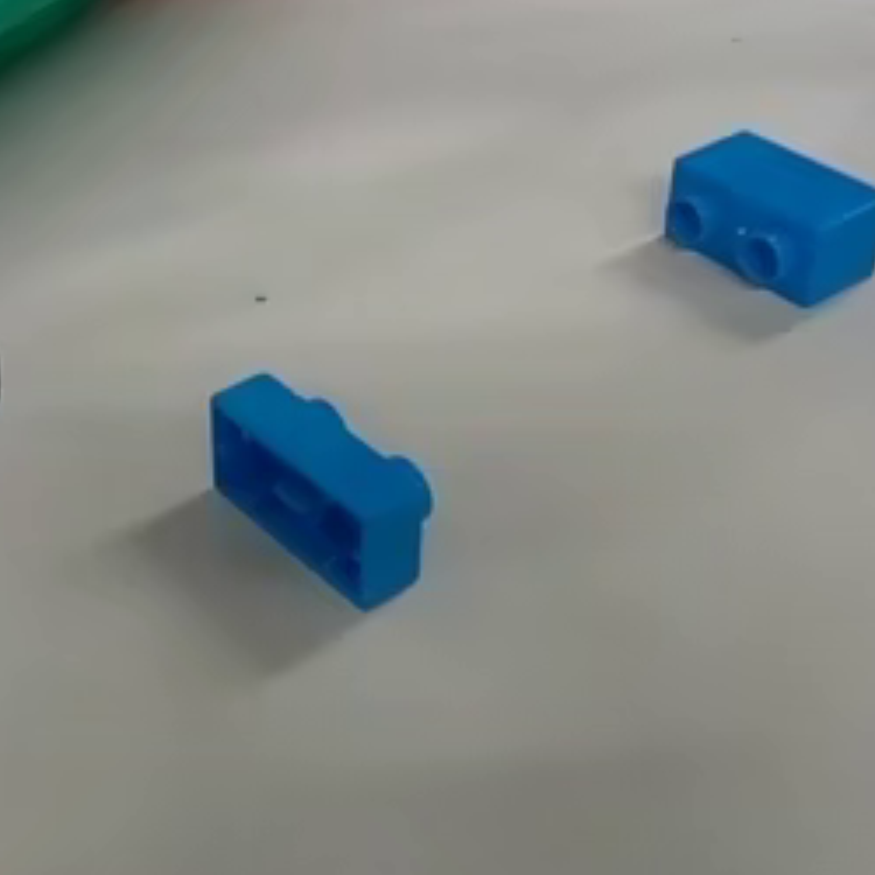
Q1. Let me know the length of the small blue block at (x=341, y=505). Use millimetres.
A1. It comes to about 34 mm.

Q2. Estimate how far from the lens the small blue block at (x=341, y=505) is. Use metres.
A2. Approximately 0.17 m.

